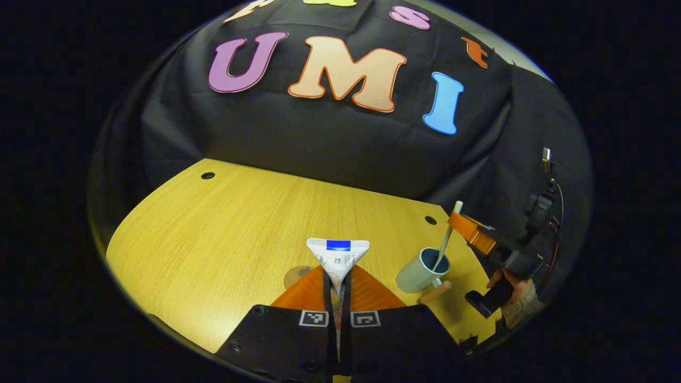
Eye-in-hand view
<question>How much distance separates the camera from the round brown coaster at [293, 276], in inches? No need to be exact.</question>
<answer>11 in</answer>
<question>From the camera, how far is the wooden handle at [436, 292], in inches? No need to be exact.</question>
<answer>9 in</answer>
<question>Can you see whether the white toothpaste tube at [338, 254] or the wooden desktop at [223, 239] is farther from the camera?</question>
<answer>the wooden desktop</answer>
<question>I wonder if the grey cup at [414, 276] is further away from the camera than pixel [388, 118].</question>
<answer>no</answer>
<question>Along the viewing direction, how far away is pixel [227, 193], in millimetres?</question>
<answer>431 mm</answer>
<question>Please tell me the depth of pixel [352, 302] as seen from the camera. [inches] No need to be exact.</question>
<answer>3 in</answer>
